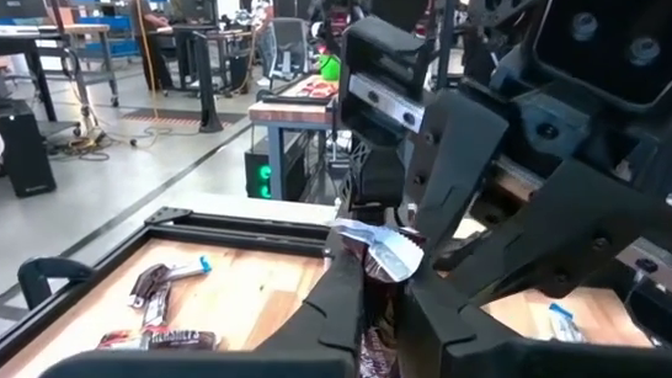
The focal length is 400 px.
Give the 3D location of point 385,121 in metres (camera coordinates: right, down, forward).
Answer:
(0.024, -0.033, 0.195)

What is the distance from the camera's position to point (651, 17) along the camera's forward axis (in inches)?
4.45

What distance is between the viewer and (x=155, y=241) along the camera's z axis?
2.191 feet

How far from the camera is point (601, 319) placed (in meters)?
0.506

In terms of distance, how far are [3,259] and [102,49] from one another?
333.4cm

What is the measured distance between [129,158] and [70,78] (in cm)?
115.4

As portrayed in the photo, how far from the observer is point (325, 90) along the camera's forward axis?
1.961 metres

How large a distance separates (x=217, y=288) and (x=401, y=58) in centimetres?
48.0

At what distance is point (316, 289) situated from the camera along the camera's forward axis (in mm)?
79

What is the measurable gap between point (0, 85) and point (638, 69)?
4282mm

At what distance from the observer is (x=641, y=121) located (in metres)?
0.129

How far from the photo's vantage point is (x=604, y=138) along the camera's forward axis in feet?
0.438

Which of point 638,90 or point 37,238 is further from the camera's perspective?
point 37,238

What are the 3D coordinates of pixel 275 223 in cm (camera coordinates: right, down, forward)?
(-10.6, 6.1, 69.7)

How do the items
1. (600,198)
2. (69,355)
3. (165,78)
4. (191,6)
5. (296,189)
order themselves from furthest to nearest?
(165,78) → (191,6) → (296,189) → (69,355) → (600,198)

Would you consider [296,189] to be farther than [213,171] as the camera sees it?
No

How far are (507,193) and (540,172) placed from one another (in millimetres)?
14

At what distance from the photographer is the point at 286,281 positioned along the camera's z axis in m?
0.573

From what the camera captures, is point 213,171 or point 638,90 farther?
point 213,171

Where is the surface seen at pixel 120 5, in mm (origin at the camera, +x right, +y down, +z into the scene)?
(-2567, -2176, 4792)

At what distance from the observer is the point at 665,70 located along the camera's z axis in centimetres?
11.8

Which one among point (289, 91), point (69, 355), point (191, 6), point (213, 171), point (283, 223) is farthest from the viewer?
point (191, 6)

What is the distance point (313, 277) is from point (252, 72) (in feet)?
18.339
